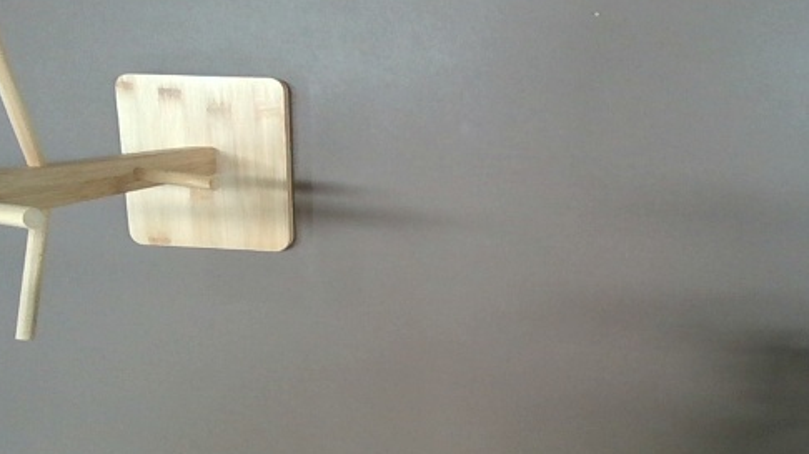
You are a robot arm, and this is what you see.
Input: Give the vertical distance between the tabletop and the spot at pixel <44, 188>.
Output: 229 mm
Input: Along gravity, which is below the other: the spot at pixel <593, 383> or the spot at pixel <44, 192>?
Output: the spot at pixel <593, 383>
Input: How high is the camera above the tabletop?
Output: 588 mm
